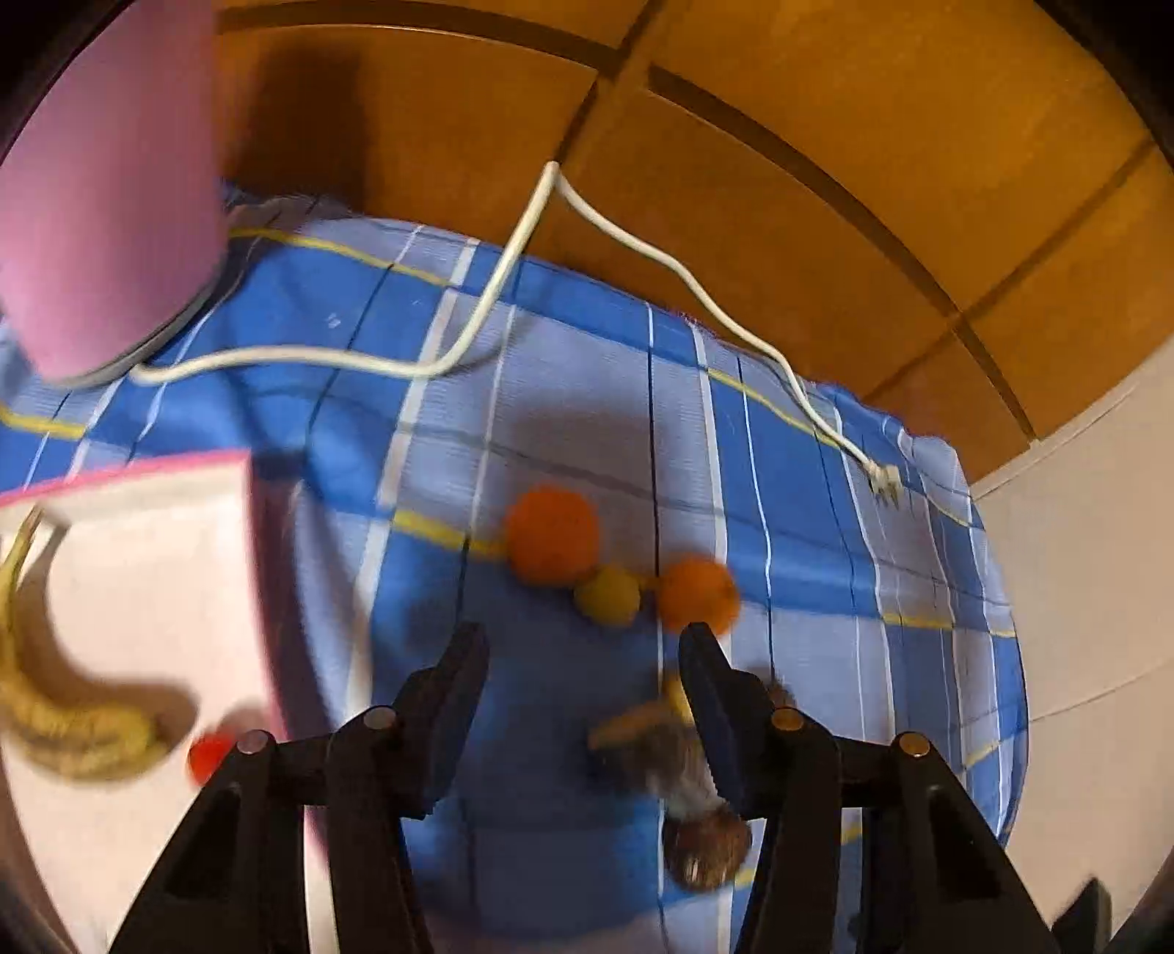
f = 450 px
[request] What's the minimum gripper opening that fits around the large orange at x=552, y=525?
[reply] roughly 0.036m
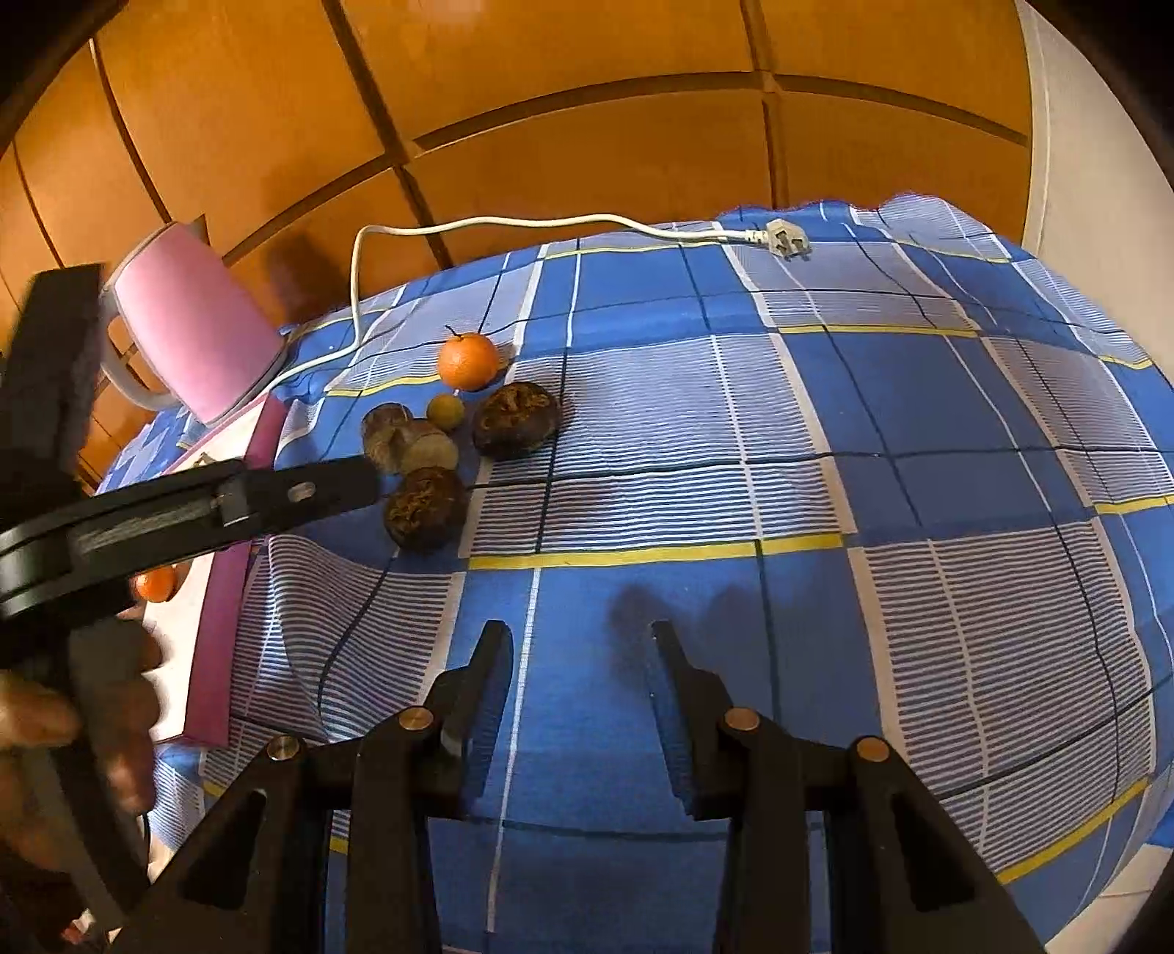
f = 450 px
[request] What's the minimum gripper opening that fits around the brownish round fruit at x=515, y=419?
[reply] roughly 0.047m
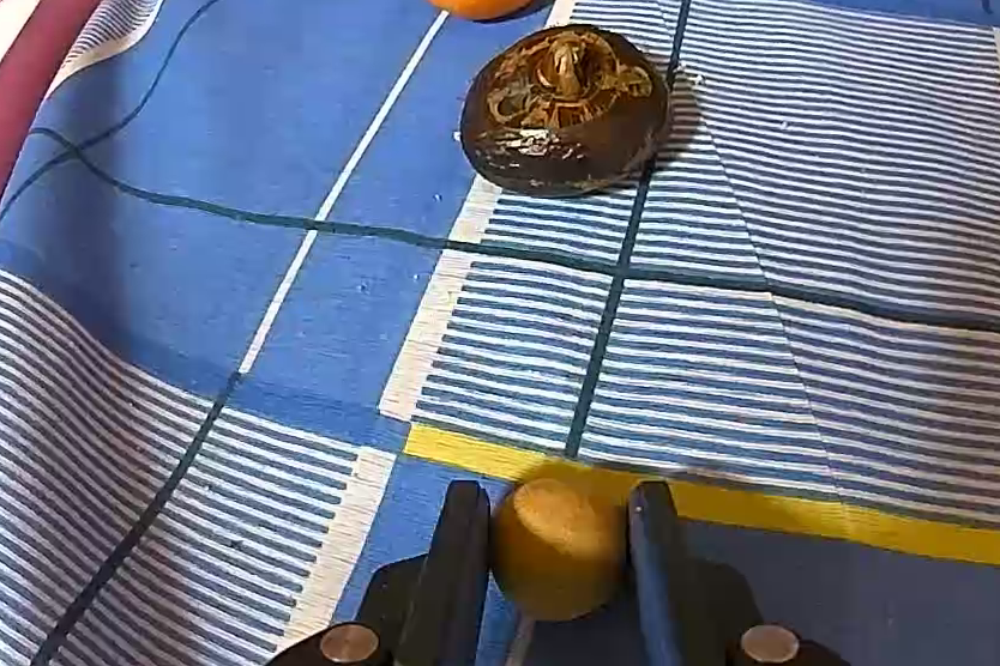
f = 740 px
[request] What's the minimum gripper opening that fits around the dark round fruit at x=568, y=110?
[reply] roughly 0.047m
